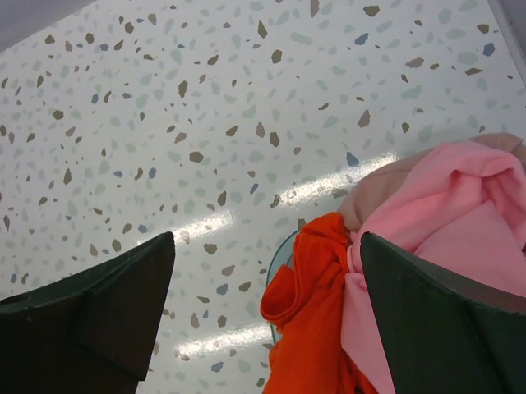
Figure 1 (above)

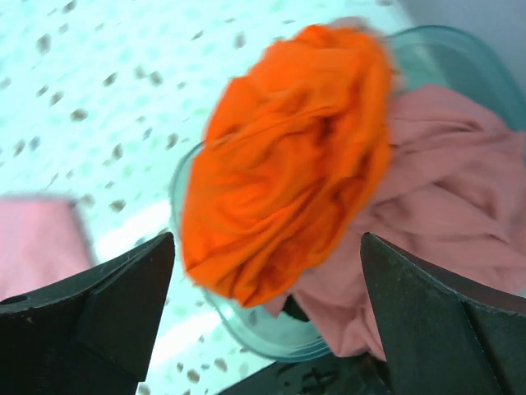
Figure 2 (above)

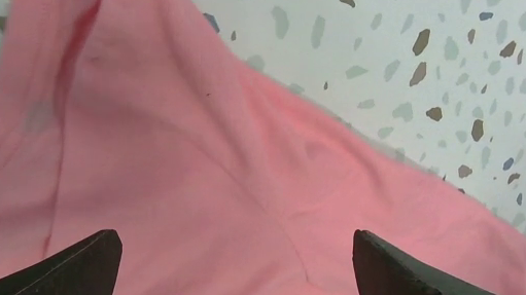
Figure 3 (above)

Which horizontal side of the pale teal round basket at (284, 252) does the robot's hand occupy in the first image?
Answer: Left.
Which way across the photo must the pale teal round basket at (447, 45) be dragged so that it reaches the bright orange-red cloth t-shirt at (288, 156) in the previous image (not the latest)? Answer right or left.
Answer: Left.
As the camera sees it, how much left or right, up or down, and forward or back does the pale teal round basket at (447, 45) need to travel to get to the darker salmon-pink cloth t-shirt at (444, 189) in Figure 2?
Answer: 4.0 centimeters left; 14.5 centimeters down; 6.6 centimeters back.
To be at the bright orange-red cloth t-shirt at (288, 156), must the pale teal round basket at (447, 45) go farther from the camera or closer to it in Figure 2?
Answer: Closer.
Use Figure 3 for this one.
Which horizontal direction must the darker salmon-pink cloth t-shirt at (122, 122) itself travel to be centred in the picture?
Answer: Right.
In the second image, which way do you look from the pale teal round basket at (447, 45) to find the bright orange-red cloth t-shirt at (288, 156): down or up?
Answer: Down.
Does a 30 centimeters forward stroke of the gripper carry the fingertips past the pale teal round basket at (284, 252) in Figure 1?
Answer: Yes.
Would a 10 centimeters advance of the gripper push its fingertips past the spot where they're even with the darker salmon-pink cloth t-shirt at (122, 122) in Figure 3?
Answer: Yes.
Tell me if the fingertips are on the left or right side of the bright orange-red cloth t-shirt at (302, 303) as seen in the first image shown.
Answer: Left.
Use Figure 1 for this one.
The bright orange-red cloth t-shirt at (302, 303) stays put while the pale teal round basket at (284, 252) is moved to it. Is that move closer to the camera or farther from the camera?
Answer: Closer.
